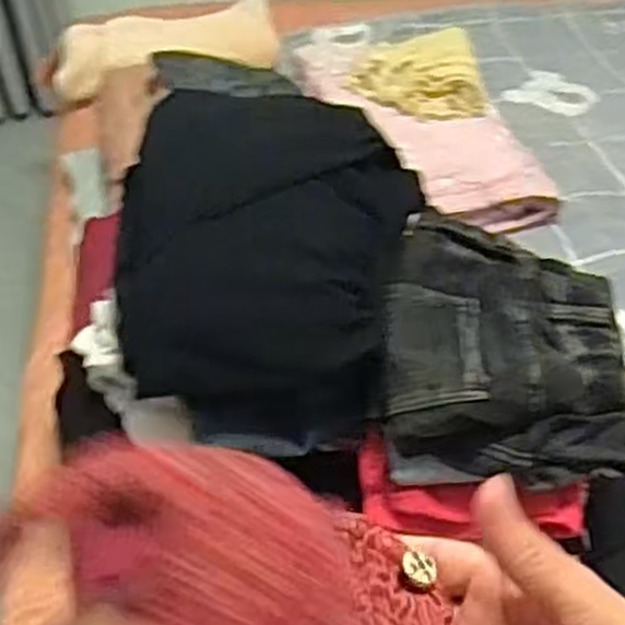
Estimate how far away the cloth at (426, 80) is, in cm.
140.5
